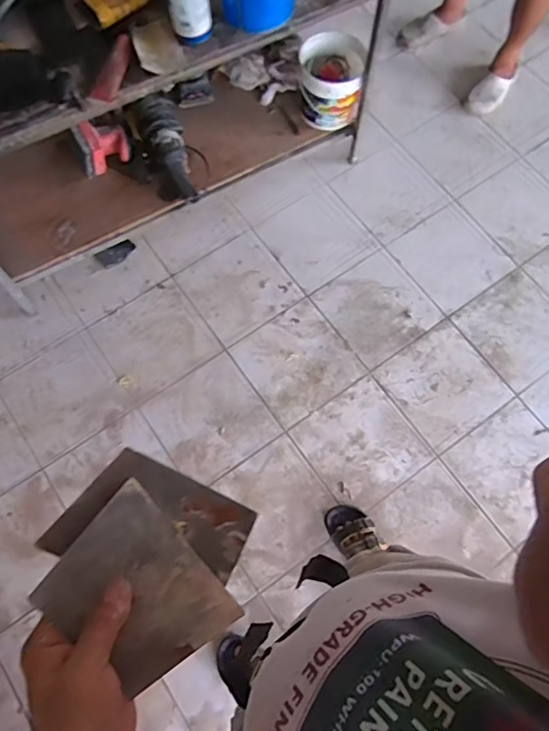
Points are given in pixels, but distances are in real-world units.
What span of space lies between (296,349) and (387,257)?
0.41 m

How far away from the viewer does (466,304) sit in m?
1.55

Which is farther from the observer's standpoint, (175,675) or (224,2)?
(175,675)

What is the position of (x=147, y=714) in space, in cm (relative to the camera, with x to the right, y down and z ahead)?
(-29.0, 79.8, 120.2)

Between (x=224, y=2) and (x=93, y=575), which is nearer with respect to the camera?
(x=93, y=575)

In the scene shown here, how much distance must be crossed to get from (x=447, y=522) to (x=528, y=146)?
1.24 metres

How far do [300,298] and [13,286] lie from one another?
2.564 feet

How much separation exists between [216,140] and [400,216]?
61.0cm

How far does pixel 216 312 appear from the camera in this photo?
1.55 m

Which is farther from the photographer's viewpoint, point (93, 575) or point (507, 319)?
point (507, 319)

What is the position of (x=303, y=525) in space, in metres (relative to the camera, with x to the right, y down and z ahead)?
(0.074, 0.411, 1.353)

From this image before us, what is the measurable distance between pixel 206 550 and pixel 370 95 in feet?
5.48

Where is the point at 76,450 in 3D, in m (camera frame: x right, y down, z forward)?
(-0.532, 0.229, 1.416)

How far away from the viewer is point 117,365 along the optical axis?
1498mm

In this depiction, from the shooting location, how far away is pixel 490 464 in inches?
54.92

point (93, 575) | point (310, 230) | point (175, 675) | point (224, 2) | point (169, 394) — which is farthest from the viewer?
point (310, 230)

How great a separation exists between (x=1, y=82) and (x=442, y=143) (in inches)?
51.12

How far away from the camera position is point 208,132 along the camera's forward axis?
157.8cm

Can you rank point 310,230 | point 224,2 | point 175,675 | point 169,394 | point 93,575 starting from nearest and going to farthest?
1. point 93,575
2. point 224,2
3. point 175,675
4. point 169,394
5. point 310,230

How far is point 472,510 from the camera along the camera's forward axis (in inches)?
53.35

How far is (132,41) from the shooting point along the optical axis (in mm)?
1092

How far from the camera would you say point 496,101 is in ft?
5.68

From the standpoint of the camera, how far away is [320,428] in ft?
4.70
